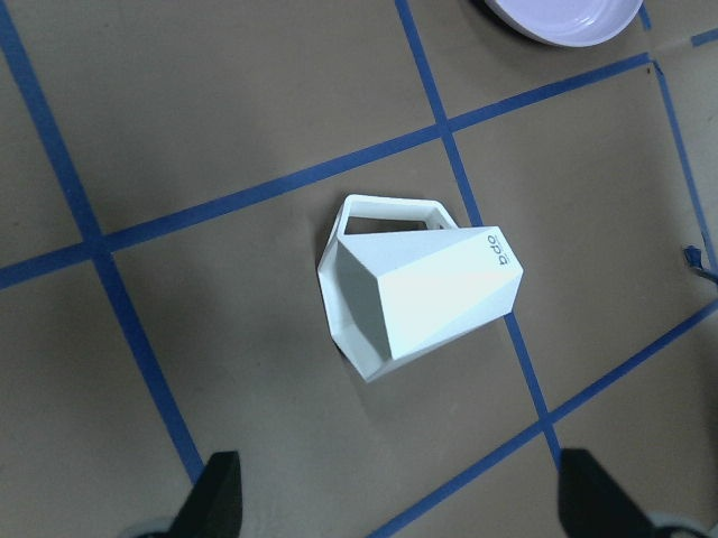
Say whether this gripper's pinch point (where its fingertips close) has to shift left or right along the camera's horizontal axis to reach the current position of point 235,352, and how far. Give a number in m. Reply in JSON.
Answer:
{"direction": "left", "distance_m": 0.086}

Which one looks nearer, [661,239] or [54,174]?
[54,174]

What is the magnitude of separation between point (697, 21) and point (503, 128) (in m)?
0.27

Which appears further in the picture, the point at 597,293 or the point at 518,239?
the point at 597,293

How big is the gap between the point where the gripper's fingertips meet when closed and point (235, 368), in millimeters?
164

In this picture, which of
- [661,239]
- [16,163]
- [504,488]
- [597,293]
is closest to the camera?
[16,163]

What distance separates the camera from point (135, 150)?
0.925 feet

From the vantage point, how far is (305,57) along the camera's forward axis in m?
0.33

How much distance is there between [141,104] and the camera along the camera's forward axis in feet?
0.93

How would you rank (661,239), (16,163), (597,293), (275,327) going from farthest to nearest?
(661,239), (597,293), (275,327), (16,163)

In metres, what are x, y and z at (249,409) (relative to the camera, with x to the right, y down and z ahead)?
(-0.067, 0.083, 0.303)

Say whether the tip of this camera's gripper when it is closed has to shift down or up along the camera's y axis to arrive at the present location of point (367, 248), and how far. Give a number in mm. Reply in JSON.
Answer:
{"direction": "up", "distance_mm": 69}

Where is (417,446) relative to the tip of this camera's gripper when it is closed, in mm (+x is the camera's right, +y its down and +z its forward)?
(25, 62, 189)

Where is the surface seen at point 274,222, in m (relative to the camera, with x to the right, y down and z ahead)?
(-0.054, -0.028, 0.313)

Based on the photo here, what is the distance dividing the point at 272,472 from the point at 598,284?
0.29 meters

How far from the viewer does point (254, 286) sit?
306mm

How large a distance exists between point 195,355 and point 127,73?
0.523ft

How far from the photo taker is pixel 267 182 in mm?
312

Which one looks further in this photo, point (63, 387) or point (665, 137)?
point (665, 137)

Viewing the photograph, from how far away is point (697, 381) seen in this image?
47.5 cm

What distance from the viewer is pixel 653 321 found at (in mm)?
453

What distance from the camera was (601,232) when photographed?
0.43 m

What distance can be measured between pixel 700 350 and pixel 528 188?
0.801 feet

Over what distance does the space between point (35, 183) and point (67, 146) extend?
0.03m

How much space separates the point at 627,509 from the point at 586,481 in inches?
0.61

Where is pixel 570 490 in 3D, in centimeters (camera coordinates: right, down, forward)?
(5.5, 5.9, 13.7)

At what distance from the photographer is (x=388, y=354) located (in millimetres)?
265
